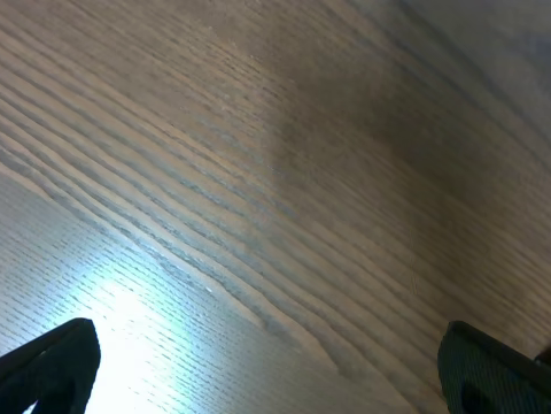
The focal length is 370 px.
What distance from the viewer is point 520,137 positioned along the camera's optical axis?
0.830 feet

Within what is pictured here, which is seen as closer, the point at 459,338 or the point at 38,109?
the point at 459,338

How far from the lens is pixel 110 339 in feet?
0.771

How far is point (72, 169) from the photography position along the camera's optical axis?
227 millimetres

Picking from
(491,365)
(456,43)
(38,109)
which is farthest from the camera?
(456,43)

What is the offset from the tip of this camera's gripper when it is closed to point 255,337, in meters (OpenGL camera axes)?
(-0.010, -0.052, -0.149)

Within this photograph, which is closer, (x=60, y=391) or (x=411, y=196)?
(x=60, y=391)

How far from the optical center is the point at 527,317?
261 mm

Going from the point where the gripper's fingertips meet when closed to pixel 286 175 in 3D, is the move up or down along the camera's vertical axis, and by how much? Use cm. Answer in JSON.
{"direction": "up", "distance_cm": 5.4}

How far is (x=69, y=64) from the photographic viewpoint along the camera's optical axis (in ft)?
0.733

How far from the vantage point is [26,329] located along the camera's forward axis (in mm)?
230

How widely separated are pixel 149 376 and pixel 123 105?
0.174 m

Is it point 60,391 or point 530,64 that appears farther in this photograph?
point 530,64

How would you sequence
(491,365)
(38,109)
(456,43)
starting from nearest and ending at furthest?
(491,365) → (38,109) → (456,43)

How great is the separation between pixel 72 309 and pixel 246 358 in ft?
0.378

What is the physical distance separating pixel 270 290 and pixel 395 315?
3.40 inches

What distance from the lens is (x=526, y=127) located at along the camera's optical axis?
25.3 cm

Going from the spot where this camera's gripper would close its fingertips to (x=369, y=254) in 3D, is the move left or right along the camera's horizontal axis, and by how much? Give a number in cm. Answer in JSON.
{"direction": "right", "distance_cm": 6.5}

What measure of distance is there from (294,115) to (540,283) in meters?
0.205

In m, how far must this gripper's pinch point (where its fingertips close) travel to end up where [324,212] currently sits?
0.155

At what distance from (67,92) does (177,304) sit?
0.486 feet

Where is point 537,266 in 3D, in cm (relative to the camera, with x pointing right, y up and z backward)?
(18.0, -4.1, -25.9)

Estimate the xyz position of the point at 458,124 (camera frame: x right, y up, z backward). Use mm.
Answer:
(121, 54, -249)

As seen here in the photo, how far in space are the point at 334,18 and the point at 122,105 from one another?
144 millimetres

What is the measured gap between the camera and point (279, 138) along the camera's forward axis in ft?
0.780

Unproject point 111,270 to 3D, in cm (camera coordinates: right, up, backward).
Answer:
(-10.4, -4.0, -23.2)

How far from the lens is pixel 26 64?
0.724ft
